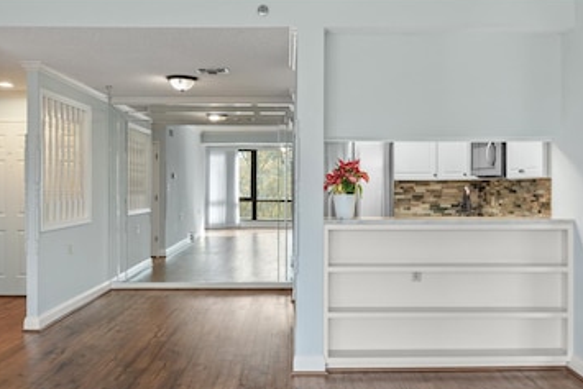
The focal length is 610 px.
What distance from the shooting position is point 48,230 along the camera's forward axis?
6021 millimetres

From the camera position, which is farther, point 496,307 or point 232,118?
point 232,118

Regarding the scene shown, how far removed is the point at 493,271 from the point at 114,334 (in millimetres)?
3361

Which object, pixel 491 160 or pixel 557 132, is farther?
pixel 491 160

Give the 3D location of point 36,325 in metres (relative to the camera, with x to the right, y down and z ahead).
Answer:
(-2.37, 1.22, 5.76)

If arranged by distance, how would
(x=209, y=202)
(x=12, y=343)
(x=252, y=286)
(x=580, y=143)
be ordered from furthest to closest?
1. (x=209, y=202)
2. (x=252, y=286)
3. (x=12, y=343)
4. (x=580, y=143)

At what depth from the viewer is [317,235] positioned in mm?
4393

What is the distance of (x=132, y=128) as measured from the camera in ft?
28.5

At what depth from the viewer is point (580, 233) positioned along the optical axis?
14.2 ft

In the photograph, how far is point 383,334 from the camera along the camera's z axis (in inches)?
181

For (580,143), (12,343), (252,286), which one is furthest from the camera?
(252,286)

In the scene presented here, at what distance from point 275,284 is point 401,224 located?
12.2 feet

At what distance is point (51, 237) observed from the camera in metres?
6.10

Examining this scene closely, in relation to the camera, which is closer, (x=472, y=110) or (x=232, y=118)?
(x=472, y=110)

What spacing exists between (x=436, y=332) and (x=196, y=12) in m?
2.94

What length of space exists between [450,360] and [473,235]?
94 cm

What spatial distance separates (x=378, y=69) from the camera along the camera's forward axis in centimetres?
461

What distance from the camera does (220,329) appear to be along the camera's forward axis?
577cm

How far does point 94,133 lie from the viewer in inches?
288

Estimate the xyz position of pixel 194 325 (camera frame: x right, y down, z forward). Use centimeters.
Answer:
(-93, 126, 593)

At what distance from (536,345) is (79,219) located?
4.87 metres

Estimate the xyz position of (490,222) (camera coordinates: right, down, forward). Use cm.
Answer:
(145, 20, 447)

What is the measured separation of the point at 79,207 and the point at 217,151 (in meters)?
8.17
